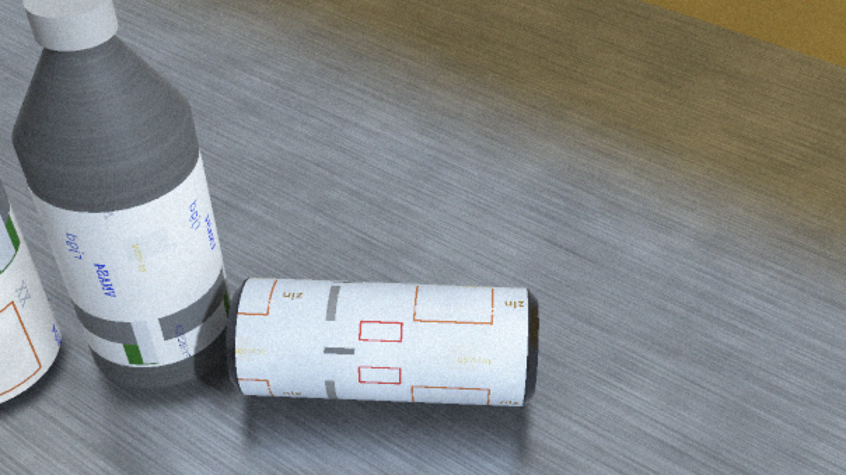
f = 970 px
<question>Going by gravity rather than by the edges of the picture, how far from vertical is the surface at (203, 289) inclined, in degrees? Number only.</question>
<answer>0</answer>
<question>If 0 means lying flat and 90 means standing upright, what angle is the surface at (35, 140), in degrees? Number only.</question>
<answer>58</answer>
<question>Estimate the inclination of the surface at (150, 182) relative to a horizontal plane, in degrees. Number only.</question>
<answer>90</answer>
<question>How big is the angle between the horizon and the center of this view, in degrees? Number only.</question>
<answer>41</answer>
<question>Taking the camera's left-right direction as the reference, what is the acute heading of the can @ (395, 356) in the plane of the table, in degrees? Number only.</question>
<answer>4</answer>
